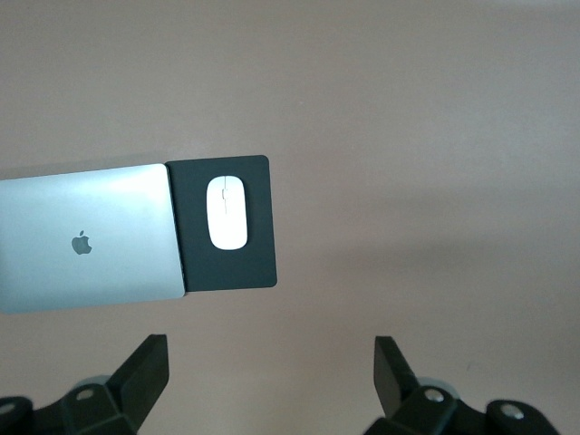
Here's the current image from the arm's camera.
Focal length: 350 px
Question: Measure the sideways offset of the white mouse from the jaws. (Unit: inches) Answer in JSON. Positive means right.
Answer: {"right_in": -3.6}

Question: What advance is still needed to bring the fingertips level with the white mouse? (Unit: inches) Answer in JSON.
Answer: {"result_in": 14.9}

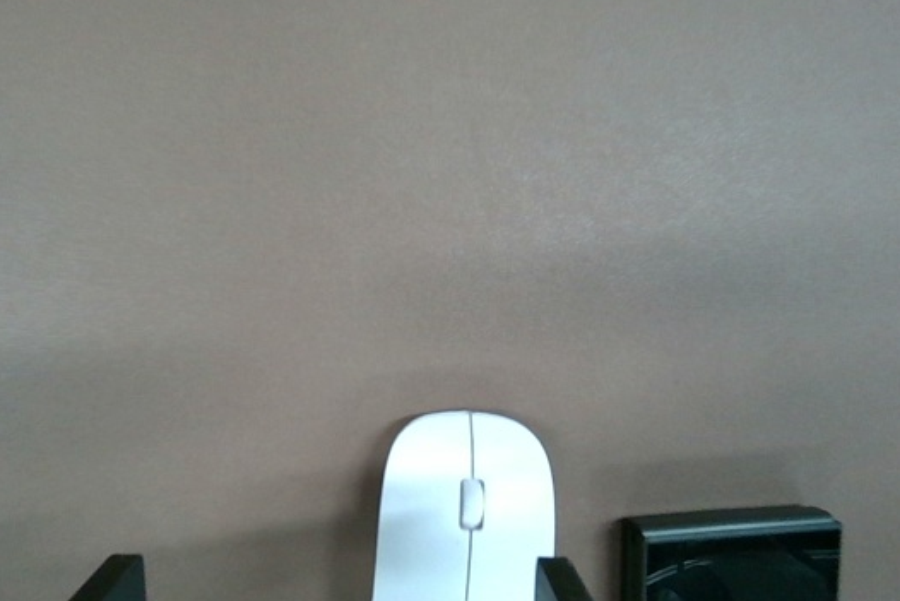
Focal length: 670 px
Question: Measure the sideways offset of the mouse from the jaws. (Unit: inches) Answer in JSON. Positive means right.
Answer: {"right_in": 1.4}

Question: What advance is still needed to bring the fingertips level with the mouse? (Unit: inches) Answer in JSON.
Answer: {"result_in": 1.5}

